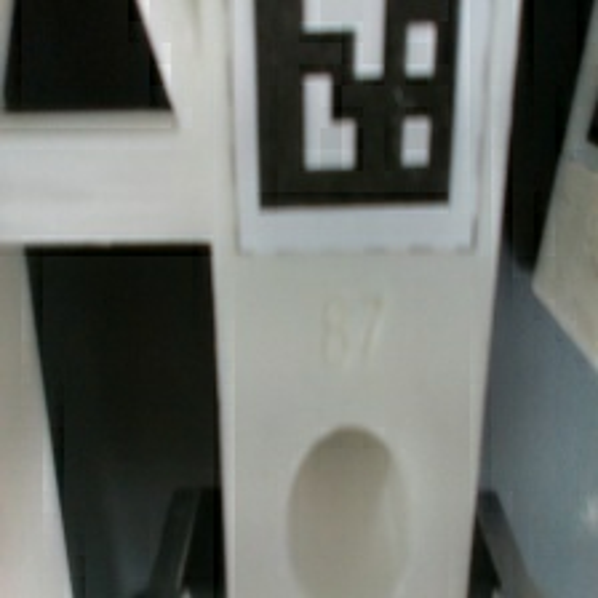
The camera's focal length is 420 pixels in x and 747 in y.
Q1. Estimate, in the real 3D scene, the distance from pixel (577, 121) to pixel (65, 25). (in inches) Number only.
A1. 4.2

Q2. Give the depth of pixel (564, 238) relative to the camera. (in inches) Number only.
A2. 3.5

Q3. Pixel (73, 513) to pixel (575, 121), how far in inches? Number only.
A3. 5.3

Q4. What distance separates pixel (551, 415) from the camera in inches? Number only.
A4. 4.2

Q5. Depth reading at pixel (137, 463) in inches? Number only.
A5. 4.4

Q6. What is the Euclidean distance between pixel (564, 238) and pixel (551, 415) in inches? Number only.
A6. 1.2

